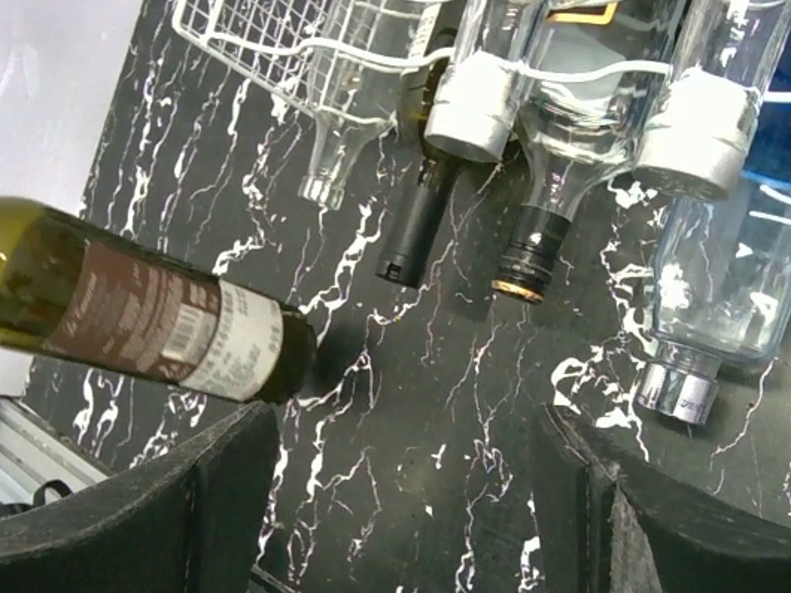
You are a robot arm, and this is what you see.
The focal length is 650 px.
Which way the white label near <237, 365> moves to reach the wine bottle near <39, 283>, left or right in the image: left.
From the brown label near <136, 327>, the jaws are off to the right as seen in the photo.
